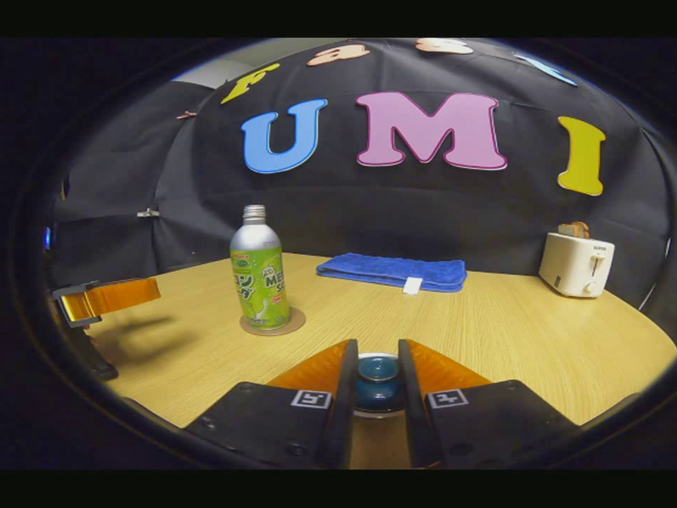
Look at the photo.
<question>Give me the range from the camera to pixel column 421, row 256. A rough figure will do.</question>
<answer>roughly 55 centimeters</answer>
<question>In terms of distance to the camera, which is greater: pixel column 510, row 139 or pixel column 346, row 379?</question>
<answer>pixel column 510, row 139</answer>
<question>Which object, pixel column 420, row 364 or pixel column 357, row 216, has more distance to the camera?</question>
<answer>pixel column 357, row 216</answer>
